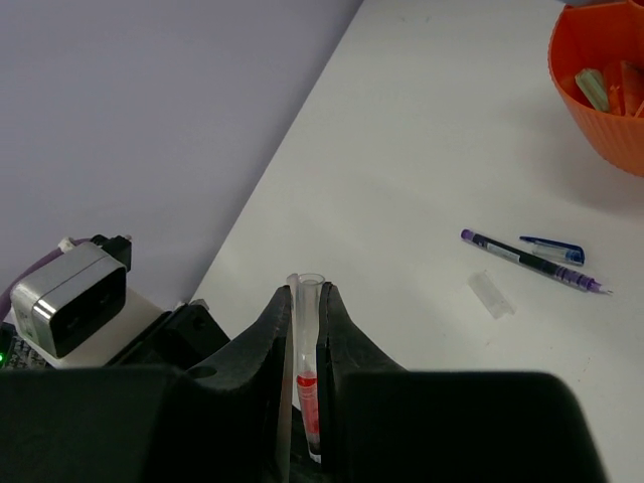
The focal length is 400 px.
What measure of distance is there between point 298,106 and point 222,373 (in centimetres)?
67.0

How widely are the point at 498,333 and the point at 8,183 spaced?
615mm

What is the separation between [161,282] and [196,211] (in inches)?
5.45

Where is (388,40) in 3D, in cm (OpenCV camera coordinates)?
(9.1, -28.6, 55.5)

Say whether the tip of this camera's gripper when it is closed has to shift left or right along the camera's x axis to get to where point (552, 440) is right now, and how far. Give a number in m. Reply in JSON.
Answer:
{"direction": "right", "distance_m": 0.023}

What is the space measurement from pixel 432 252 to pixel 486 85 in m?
0.182

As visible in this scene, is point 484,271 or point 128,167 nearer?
point 484,271

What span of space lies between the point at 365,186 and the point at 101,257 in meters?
0.337

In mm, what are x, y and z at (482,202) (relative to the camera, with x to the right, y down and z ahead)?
(141, -37, 354)

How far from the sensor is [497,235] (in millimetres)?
332

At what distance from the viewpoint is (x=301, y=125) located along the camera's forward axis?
2.101ft

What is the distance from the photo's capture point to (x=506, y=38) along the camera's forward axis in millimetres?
405

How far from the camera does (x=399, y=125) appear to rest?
47.1 cm

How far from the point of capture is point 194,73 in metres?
0.587

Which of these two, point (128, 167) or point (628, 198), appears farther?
point (128, 167)

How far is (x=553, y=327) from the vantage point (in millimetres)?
277

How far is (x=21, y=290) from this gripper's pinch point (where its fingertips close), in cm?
12.1

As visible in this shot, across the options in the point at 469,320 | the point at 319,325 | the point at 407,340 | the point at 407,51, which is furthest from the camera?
the point at 407,51

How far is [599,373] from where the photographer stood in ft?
0.817

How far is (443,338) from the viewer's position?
333mm

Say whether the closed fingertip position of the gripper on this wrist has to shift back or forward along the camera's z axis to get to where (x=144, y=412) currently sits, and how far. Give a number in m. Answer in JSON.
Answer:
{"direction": "back", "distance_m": 0.117}

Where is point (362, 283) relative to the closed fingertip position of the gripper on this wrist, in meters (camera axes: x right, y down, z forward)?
(0.046, 0.022, 0.270)

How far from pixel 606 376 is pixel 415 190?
235 mm

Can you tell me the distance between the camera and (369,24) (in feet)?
1.995

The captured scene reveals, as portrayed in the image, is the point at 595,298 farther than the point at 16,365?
Yes

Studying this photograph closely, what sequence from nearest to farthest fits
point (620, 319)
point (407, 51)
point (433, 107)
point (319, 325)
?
1. point (319, 325)
2. point (620, 319)
3. point (433, 107)
4. point (407, 51)

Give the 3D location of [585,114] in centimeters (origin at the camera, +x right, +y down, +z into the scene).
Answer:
(15.3, -7.6, 23.0)
